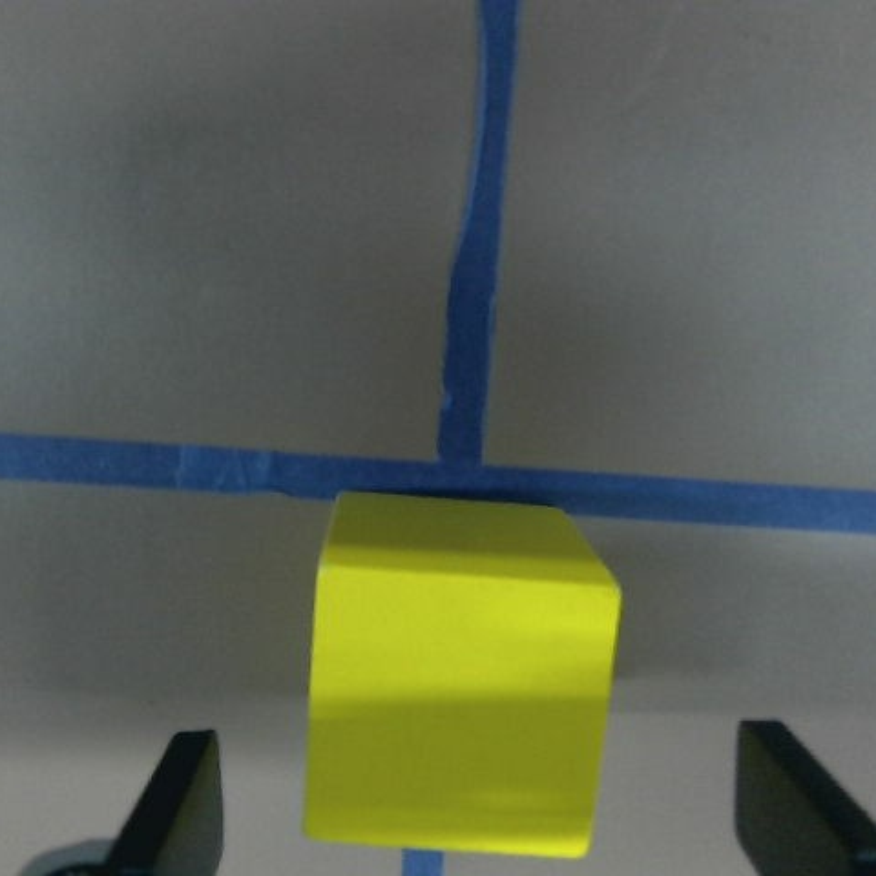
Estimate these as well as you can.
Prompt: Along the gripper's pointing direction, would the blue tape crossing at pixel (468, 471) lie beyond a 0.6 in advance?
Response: yep

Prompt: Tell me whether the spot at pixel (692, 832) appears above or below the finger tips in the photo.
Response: below

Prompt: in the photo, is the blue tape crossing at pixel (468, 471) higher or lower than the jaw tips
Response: higher

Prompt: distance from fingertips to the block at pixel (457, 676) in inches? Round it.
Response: around 1 in

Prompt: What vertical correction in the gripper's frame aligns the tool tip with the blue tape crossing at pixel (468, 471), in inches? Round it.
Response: 2 in up

